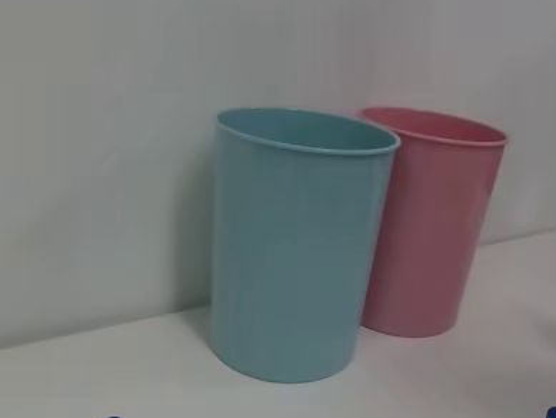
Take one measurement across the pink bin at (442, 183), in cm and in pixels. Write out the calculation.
Real span: about 25.5 cm
Opposite edges: (433, 112), (433, 334)
Span in pixels = 334 - 112 = 222 px
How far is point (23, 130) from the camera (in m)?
0.44
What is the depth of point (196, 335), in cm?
54.1
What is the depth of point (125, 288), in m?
0.54
